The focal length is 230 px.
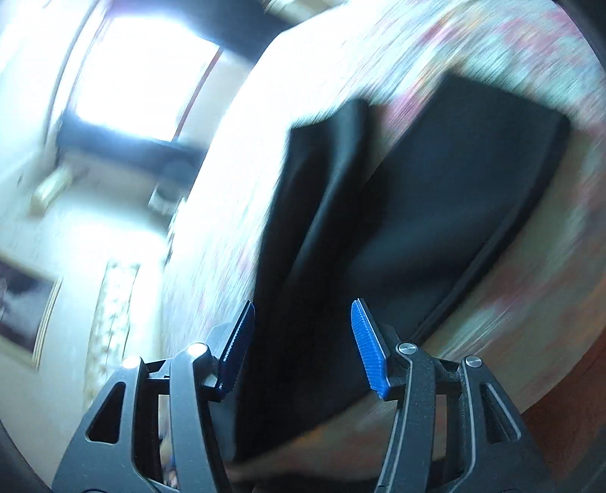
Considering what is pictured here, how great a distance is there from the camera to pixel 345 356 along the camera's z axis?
19.0 cm

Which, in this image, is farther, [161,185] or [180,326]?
[161,185]

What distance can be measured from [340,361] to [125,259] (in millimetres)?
1937

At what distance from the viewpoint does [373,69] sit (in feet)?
0.852

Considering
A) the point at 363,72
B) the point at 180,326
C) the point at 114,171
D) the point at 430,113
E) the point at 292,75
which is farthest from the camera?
the point at 114,171

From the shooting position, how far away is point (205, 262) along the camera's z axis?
24.25 inches

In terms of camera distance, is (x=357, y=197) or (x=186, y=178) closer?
(x=357, y=197)

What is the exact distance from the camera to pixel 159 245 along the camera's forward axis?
1681 millimetres

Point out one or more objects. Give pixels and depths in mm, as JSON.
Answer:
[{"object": "pants", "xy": [453, 182], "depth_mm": 151}]

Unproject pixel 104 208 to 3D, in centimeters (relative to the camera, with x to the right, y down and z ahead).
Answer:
(-230.7, -43.4, 193.8)

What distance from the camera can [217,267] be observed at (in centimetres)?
51.2

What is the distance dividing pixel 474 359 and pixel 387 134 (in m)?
0.228

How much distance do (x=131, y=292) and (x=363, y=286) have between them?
5.596ft

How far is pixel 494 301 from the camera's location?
0.110m

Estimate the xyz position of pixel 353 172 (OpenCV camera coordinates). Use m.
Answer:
(0.052, -0.074, 0.222)

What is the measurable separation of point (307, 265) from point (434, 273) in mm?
119

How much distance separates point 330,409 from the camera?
0.594 feet

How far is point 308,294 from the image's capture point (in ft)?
0.747
